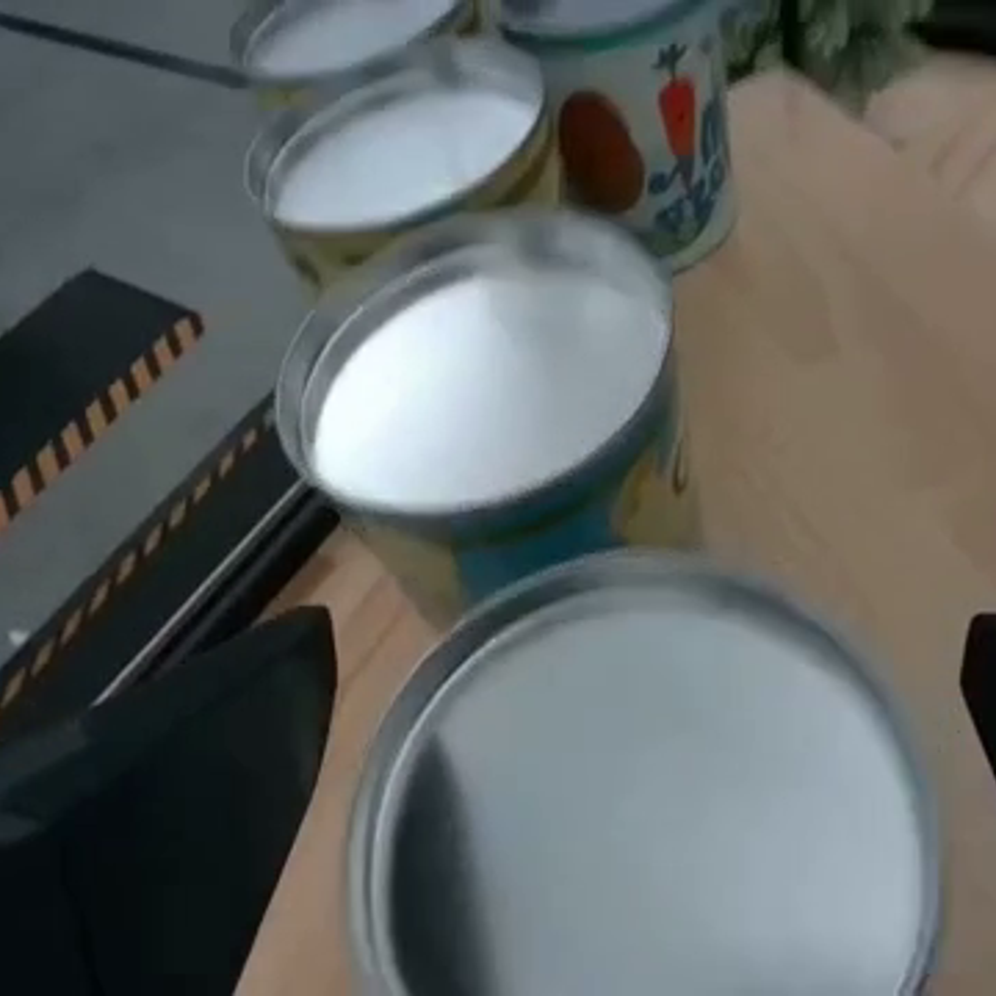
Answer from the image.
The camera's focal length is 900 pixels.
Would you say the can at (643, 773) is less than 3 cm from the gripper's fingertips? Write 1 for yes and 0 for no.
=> 1
